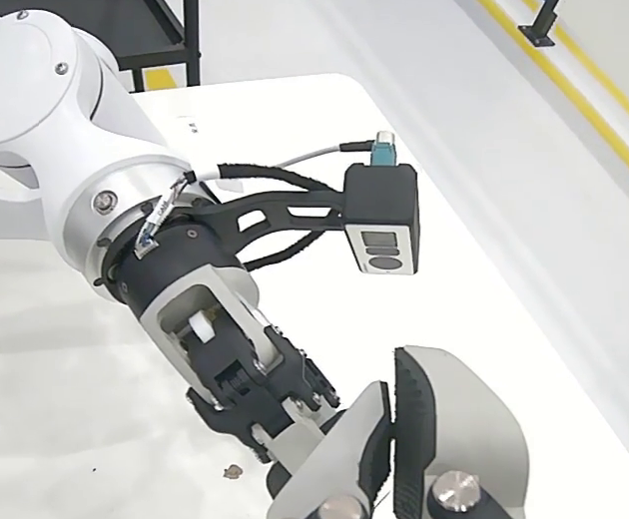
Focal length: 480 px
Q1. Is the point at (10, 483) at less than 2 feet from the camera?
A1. Yes.

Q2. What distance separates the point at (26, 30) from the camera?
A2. 0.9 feet.

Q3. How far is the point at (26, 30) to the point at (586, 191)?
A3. 6.0 feet.

